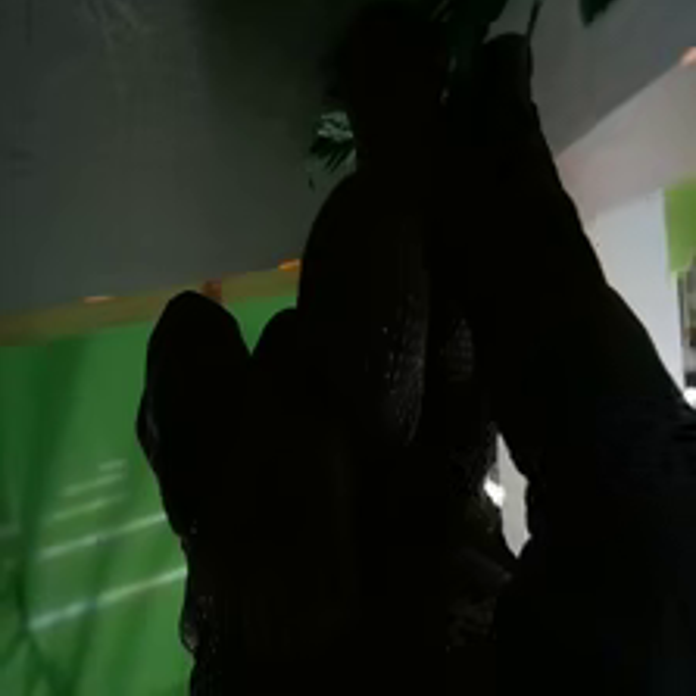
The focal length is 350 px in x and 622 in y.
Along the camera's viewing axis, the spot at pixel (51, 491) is 1120 millimetres out.
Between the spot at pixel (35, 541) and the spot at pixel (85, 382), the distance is 307 millimetres.
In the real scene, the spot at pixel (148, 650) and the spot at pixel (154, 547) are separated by 196 millimetres, point to point.
